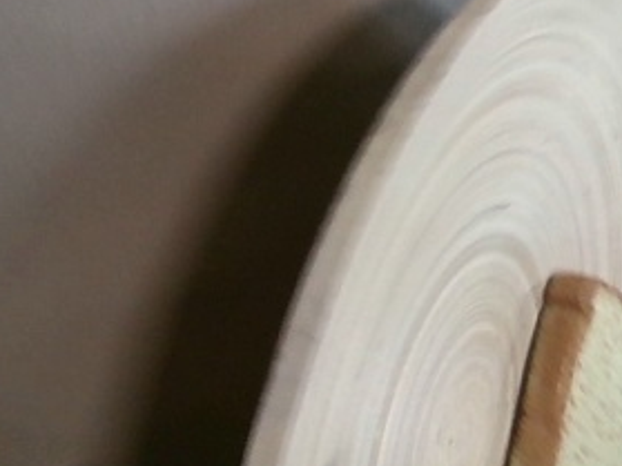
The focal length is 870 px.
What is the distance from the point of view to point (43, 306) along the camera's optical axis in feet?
0.498

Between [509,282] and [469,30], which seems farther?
[509,282]

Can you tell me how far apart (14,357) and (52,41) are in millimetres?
53

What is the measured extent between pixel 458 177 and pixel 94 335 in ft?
0.316

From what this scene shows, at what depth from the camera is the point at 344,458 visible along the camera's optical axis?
184 mm

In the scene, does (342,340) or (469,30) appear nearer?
(342,340)

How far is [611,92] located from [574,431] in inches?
4.59

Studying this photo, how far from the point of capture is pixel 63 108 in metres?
0.150

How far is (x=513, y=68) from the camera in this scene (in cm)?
22.2

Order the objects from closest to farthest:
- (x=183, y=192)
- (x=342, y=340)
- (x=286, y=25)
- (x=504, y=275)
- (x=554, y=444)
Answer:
(x=342, y=340) → (x=183, y=192) → (x=286, y=25) → (x=504, y=275) → (x=554, y=444)

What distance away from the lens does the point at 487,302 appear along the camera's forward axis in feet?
0.817

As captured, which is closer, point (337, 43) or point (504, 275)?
point (337, 43)

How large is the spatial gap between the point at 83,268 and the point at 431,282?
0.089 meters

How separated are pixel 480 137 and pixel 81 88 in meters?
0.104

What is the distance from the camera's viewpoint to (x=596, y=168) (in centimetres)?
29.6

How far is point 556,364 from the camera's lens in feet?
0.928

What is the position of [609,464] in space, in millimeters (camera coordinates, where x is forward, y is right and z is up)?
(305, 109, -85)

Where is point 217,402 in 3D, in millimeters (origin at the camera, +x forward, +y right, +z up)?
(192, -20, -37)

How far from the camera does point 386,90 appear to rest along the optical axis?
0.236 m

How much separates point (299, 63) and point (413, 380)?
0.083 m

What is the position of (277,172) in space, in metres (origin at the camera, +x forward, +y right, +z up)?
(0.200, -0.007, 0.014)

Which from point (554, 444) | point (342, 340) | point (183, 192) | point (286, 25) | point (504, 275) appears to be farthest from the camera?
point (554, 444)

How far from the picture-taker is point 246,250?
194 mm
